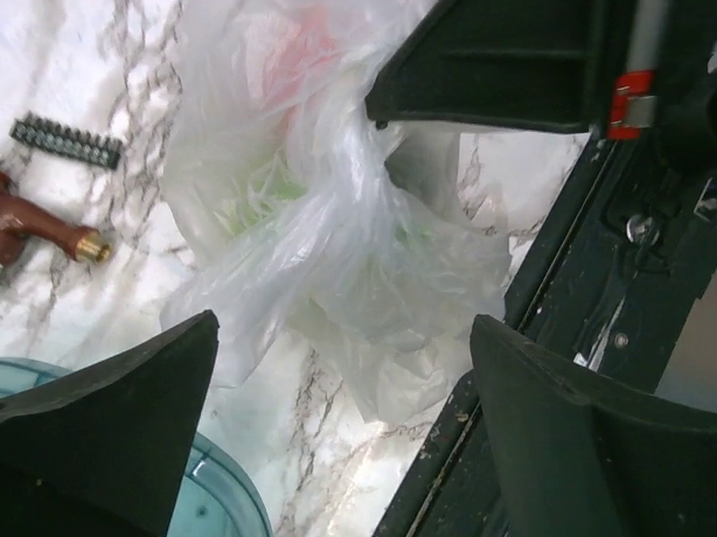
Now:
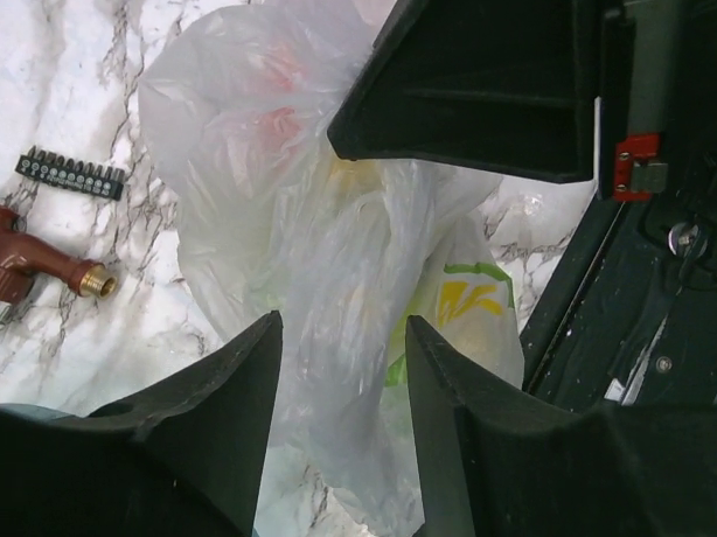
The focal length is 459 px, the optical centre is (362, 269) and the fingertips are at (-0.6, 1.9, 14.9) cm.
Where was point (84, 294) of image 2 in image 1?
[79, 259]
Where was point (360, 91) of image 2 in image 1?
[406, 49]
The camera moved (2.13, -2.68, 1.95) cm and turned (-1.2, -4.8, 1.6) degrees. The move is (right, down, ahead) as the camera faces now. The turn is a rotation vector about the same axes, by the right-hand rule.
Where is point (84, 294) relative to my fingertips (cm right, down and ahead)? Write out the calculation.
Match in image 1: (79, 259)
Lens distortion: small
Corrected for the turn = (79, 259) rotated by (1.2, 4.8, -1.6) degrees = (129, 257)
Parallax in x = 129 - 84 = 45 px
Pixels from centre = 129 - 362 = -233 px
Depth = (focal length × move right - pixels from centre × move ahead) / parallax = (459 × 2.13 - (-233) × 1.95) / 45 = (977.67 - (-454.35)) / 45 = 1432.02 / 45 = 31.8 cm
Right of the camera ≈ -19.5 cm
Down from the camera ≈ 1.8 cm
Offset = (right, down, depth) - fingertips = (-19.5, 1.8, 31.8) - (-0.6, 1.9, 14.9) = (-18.9, -0.1, 16.9) cm
Between the fingers? no
